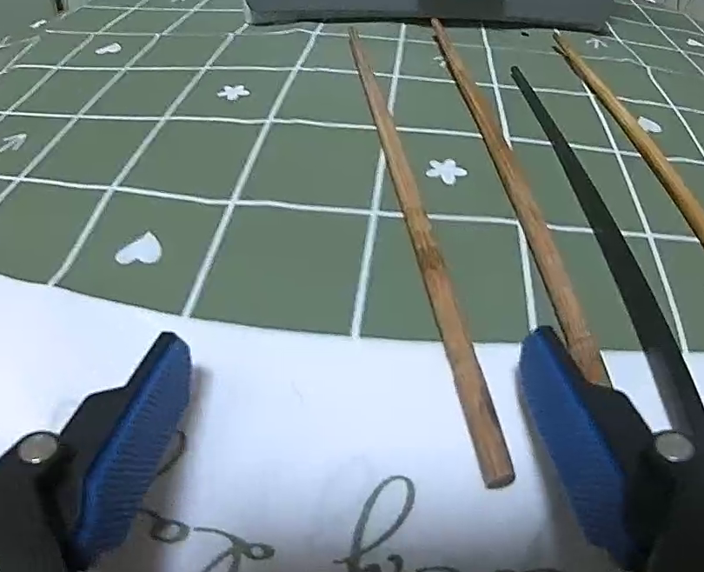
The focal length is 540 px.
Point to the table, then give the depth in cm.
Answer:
[264, 186], 18.3 cm

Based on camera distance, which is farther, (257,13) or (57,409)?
(257,13)

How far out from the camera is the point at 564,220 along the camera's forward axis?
0.170m

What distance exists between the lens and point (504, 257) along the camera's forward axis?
0.159 meters

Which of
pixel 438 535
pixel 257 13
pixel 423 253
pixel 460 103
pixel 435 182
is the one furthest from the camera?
pixel 257 13

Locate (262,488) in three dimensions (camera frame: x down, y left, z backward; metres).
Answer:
(0.044, 0.019, -0.110)

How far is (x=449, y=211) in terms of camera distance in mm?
173

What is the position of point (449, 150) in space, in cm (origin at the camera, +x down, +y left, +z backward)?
(-5.1, -3.7, -19.6)

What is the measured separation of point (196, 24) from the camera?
0.295 m

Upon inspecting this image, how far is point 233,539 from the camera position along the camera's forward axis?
10.0 centimetres

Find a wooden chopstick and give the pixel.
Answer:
(427, 238)

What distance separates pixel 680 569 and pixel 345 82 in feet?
0.751

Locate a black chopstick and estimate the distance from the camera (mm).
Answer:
(603, 229), 165 mm

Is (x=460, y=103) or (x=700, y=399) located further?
(x=460, y=103)

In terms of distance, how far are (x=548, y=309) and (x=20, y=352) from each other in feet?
0.495

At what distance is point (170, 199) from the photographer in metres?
0.180

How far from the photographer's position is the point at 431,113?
0.215 metres

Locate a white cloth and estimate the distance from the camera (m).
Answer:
(335, 499), 0.110 m

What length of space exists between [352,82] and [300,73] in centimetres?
2.7

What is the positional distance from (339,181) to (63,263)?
99 millimetres

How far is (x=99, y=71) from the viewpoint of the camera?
0.821 feet
